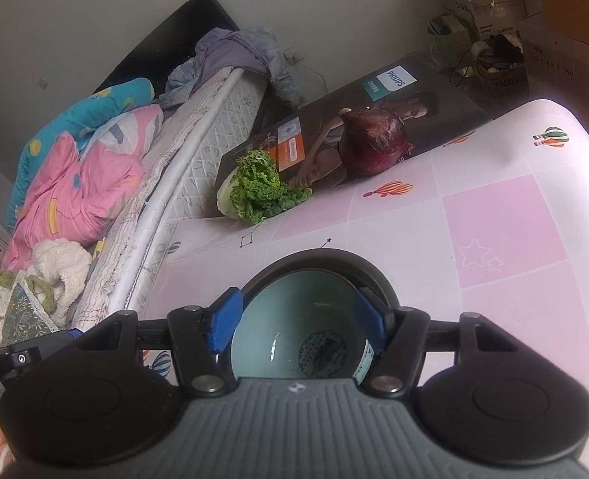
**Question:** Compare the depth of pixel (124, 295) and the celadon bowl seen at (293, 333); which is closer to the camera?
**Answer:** celadon bowl seen at (293, 333)

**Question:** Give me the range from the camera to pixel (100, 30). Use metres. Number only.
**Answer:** 1.245

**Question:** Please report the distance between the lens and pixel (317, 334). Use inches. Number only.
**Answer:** 10.1

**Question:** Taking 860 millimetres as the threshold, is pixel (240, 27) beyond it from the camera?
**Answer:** Yes

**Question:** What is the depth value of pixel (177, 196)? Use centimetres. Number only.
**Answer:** 73.3

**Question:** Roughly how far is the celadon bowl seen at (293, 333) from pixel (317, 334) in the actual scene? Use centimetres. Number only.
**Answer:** 2.1

